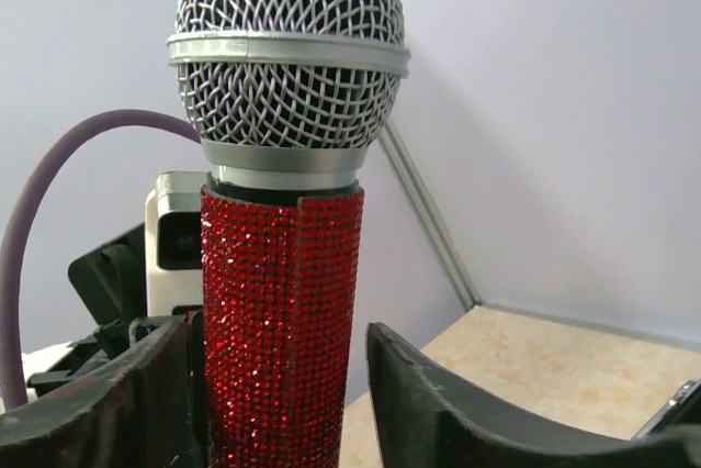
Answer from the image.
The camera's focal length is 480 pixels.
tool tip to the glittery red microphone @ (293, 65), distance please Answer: around 85 mm
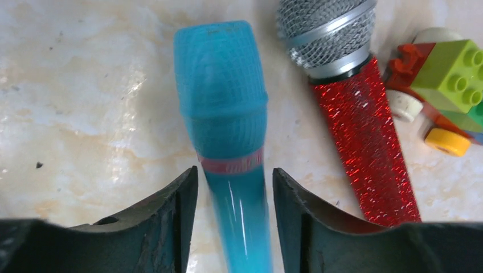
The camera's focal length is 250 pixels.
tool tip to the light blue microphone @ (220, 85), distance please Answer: around 68 mm
